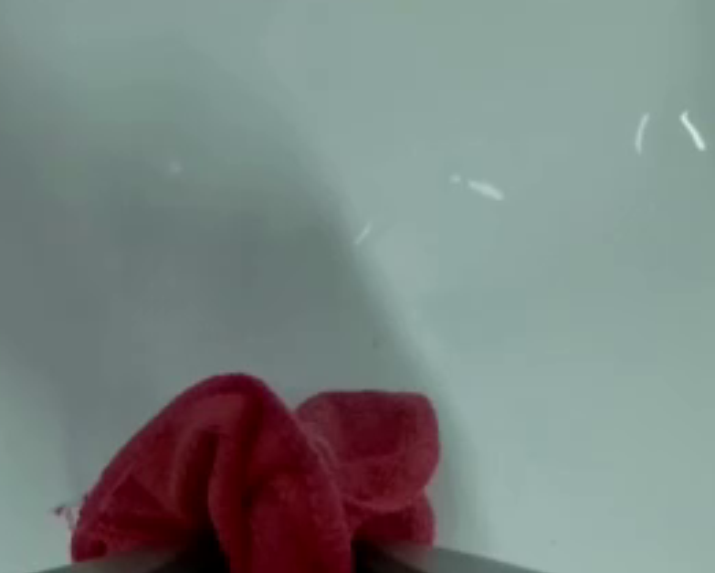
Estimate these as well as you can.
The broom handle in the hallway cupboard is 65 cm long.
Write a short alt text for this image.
Bunched fabric against a pale, smooth surface
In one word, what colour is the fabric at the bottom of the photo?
Red
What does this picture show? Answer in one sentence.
A bunched-up red cloth is at the bottom of the view, in front of a smooth, pale surface with a soft shadow and a few small bright glints.
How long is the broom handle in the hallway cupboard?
The broom handle is 65 cm long.
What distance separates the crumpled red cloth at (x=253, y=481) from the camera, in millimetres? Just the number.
83
